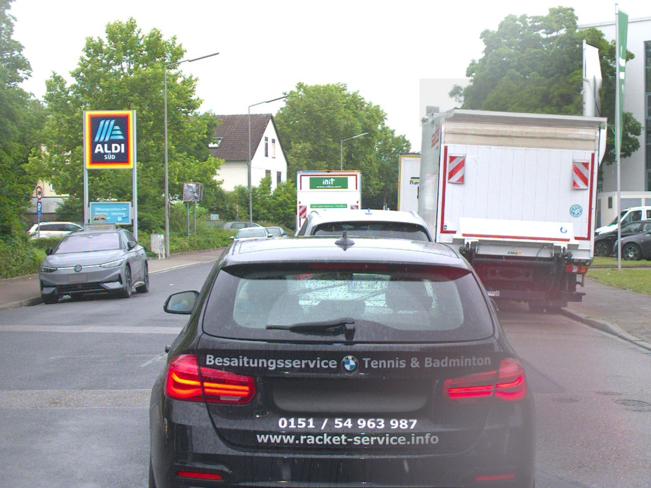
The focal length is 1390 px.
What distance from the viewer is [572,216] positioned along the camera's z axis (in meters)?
22.2

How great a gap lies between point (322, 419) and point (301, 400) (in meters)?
0.15

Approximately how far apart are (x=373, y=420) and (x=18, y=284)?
3013 cm

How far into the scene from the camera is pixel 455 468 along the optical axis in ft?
18.5

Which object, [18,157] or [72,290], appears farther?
[18,157]

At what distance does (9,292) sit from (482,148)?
13.2 metres

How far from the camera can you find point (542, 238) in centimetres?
2218

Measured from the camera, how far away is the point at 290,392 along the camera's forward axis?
572 cm

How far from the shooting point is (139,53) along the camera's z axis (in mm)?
71736

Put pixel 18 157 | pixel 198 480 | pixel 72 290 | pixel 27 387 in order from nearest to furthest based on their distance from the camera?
pixel 198 480 < pixel 27 387 < pixel 72 290 < pixel 18 157

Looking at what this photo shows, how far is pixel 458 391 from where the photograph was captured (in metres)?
5.72

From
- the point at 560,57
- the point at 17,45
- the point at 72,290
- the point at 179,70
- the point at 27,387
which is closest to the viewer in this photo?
the point at 27,387

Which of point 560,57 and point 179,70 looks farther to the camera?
point 560,57

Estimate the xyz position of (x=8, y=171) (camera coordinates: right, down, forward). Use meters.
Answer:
(-8.61, -1.96, 37.98)

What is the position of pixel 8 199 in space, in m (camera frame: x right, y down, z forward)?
(-8.65, -1.22, 38.09)

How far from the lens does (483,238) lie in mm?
21999

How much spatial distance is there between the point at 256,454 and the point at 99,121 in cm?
5482

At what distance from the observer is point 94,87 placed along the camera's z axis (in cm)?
7009

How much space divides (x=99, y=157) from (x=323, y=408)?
54.6 meters

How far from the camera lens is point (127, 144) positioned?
195 ft

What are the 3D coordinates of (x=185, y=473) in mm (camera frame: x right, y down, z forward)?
(-568, 923, 5651)

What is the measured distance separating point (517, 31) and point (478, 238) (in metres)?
57.9
